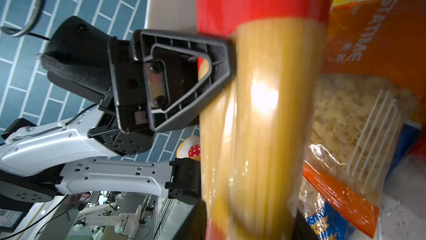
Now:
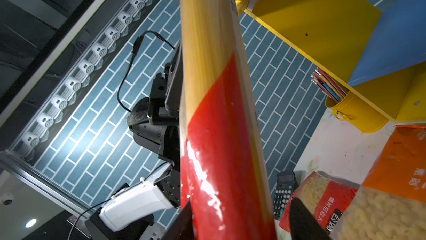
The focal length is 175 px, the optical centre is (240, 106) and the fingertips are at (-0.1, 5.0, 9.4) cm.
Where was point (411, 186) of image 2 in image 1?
[337, 62]
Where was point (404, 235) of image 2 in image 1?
[324, 107]
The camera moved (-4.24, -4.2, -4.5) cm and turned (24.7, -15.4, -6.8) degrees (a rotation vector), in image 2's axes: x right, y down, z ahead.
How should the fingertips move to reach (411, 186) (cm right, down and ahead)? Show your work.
Same point in image 1: (337, 62)
Lens distortion: small, but non-square pixels can throw off triangulation
Depth by eye ≈ 23.0 cm
Right of the camera ≈ 22.5 cm
Down from the camera ≈ 9.8 cm
From the fingertips = (right, down, depth) − fingertips = (22.5, 9.8, 23.0) − (-0.1, 5.0, 9.4) = (22.6, 4.8, 13.6) cm
Between the fingers? no
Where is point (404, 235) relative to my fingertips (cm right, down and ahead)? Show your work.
Same point in image 1: (324, 107)
Lens distortion: small, but non-square pixels can throw off triangulation
Depth by eye ≈ 20.4 cm
Right of the camera ≈ 19.2 cm
Down from the camera ≈ 14.1 cm
From the fingertips = (right, down, depth) − fingertips = (19.2, 14.1, 20.4) − (-0.1, 5.0, 9.4) = (19.3, 9.1, 11.0) cm
Between the fingers? no
